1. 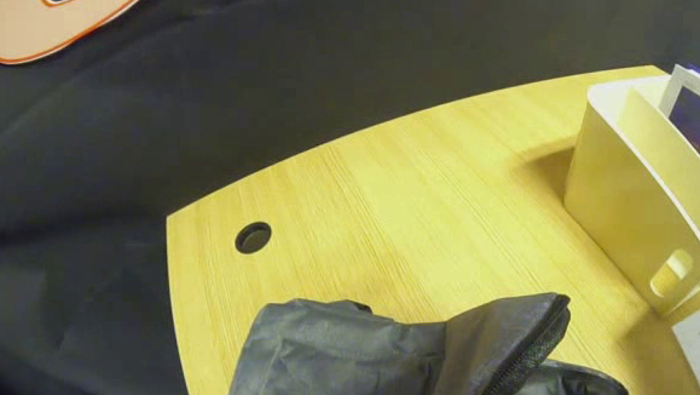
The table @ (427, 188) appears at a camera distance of 54.9 cm.
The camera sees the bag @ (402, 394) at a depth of 31.6 cm.
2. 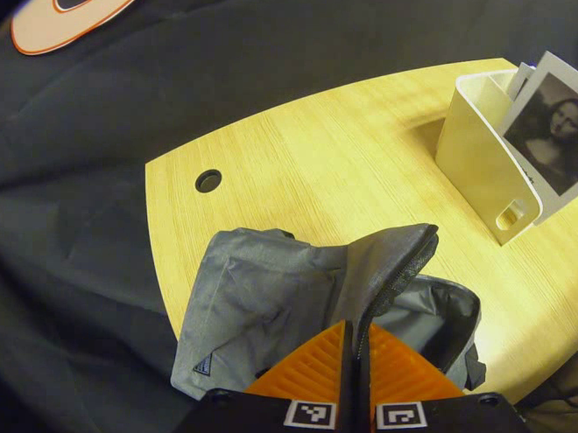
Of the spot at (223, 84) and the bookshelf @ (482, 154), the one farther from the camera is the spot at (223, 84).
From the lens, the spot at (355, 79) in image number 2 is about 60.2 cm away.
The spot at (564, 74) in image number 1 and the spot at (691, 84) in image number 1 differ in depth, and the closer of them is the spot at (691, 84) in image number 1.
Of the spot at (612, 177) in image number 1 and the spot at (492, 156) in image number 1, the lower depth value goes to the spot at (612, 177) in image number 1.
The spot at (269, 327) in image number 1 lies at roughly 39.7 cm from the camera.
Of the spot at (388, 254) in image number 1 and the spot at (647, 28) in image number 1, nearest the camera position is the spot at (388, 254) in image number 1.
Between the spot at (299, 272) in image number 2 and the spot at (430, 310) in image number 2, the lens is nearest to the spot at (430, 310) in image number 2.
